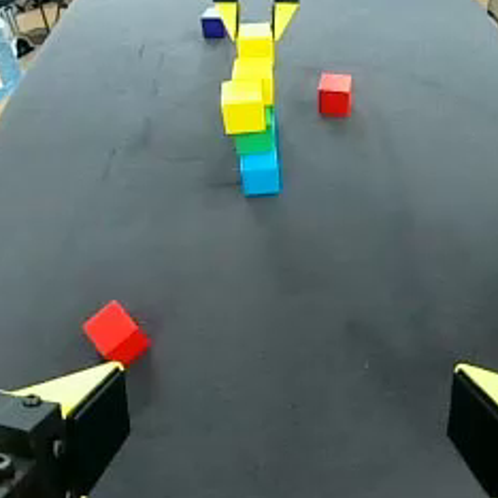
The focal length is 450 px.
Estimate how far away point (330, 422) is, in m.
0.26
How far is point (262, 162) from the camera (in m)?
0.36
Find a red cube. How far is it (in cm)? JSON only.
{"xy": [111, 326], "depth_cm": 27.8}
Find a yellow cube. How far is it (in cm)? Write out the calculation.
Position in the image: (239, 96)
Opposite edges: (243, 79), (243, 133)
Apparent span = 133 - 79 = 54 px
Physical span ≈ 4.2 cm
Distance = focal length × physical span / apparent span = 450 × 4.2 / 54 = 35.0 cm
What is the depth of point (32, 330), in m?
0.30
